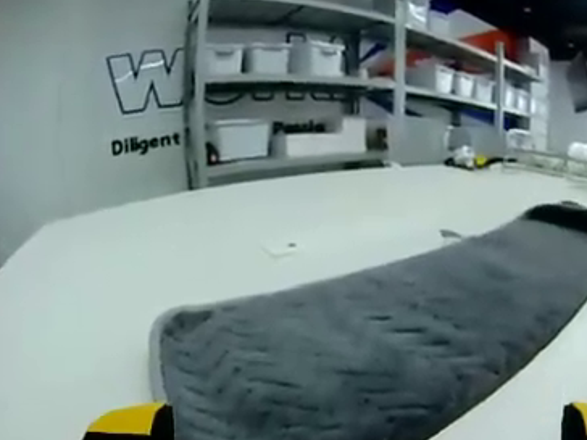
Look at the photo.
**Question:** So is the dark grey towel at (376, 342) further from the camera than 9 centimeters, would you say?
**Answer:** yes

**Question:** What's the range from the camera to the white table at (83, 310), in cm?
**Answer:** 29.6 centimeters

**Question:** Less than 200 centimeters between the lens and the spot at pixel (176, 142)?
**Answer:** no

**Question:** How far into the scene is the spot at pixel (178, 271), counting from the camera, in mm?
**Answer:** 374 millimeters

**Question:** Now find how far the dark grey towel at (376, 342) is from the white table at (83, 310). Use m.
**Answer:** 0.289 meters

